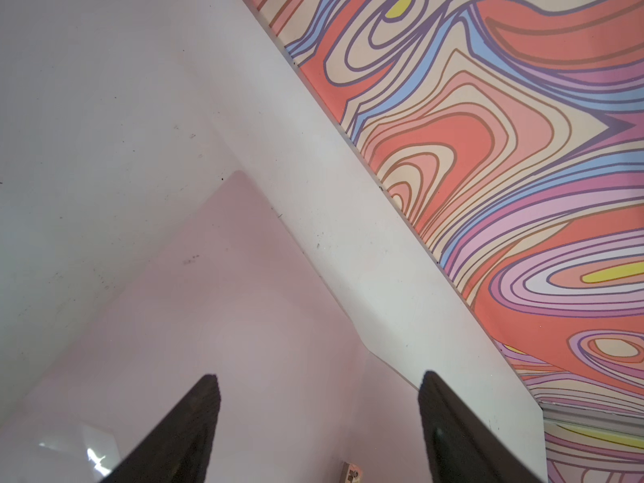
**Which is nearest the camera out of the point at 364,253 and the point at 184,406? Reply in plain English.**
Out of the point at 364,253 and the point at 184,406, closest to the camera is the point at 184,406.

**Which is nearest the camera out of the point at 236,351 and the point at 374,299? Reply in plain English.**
Out of the point at 236,351 and the point at 374,299, closest to the camera is the point at 236,351.

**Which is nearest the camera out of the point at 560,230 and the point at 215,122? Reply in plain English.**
Out of the point at 560,230 and the point at 215,122, closest to the camera is the point at 215,122.

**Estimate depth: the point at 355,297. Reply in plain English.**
From the lens, the point at 355,297 is about 33.7 cm away.

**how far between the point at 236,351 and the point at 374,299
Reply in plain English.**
The estimated distance from the point at 374,299 to the point at 236,351 is 19.5 cm.

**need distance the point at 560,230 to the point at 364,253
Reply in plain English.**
The segment joining the point at 560,230 and the point at 364,253 has a length of 30.4 cm.

